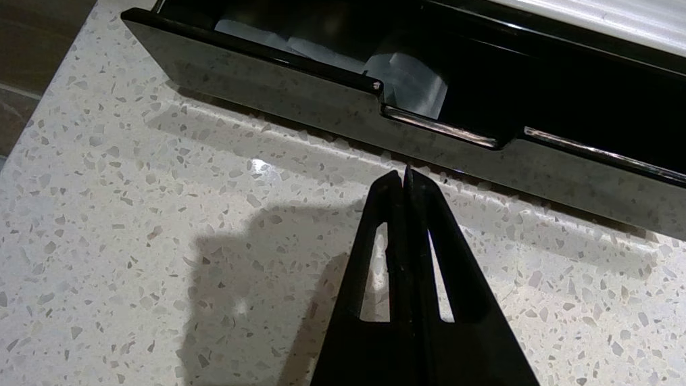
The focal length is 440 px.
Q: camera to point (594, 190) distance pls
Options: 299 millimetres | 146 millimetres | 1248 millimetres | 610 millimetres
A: 146 millimetres
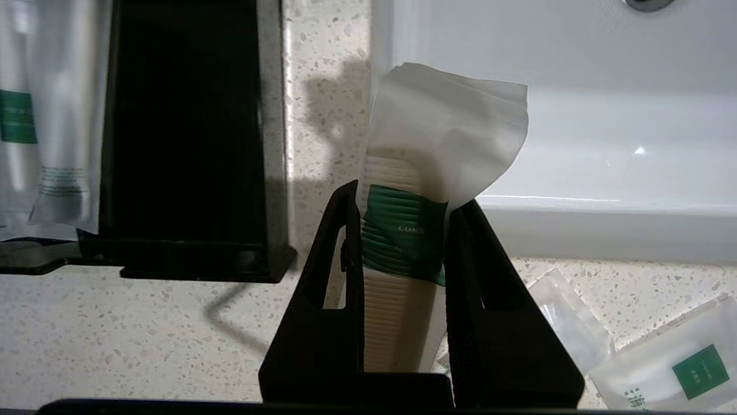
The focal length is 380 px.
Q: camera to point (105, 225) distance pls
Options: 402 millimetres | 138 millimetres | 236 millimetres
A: 236 millimetres
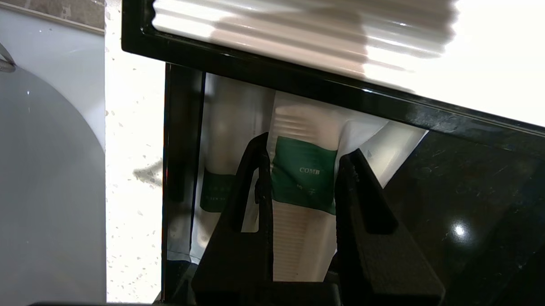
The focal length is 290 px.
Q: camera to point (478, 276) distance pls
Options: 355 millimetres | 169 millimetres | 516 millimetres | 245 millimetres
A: 169 millimetres
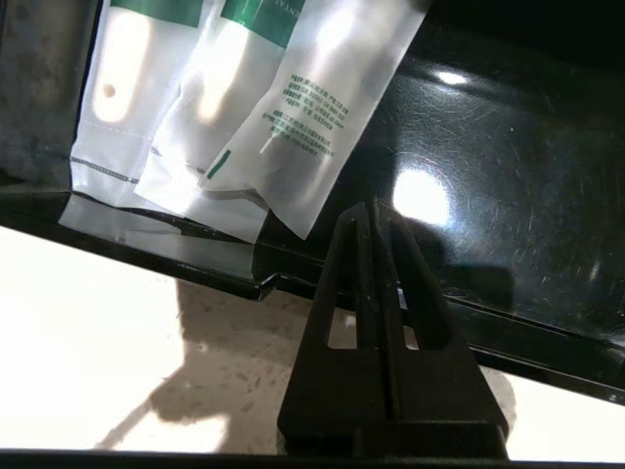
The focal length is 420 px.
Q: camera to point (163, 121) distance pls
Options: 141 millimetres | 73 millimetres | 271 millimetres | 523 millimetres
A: 141 millimetres
